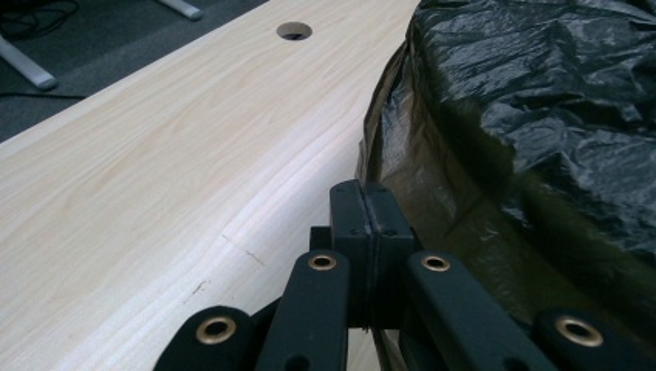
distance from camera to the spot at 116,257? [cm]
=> 26.5 cm
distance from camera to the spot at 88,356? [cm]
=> 22.4 cm
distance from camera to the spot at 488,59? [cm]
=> 14.1 cm
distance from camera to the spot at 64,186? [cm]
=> 30.1 cm
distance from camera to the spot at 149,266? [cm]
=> 26.2 cm
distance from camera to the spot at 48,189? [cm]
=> 29.8 cm
